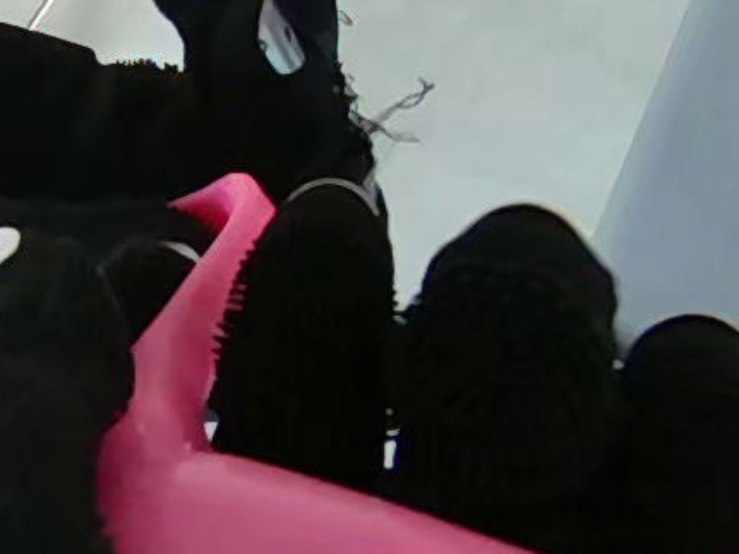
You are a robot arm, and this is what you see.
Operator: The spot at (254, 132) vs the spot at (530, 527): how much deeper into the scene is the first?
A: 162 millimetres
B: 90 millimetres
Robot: B: 90 millimetres
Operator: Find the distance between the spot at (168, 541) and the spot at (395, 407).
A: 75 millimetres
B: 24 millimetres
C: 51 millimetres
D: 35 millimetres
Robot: D: 35 millimetres
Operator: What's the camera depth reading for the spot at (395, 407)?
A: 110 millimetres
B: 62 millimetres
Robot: A: 110 millimetres
